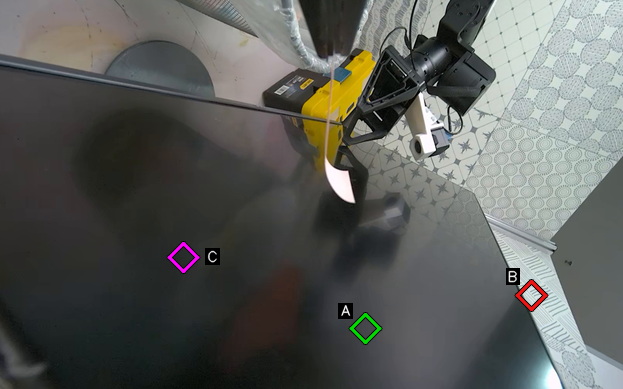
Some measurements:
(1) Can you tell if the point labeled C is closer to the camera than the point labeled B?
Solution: Yes.
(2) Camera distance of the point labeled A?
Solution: Roughly 9.6 cm.
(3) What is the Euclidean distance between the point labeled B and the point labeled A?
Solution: Roughly 84.9 cm.
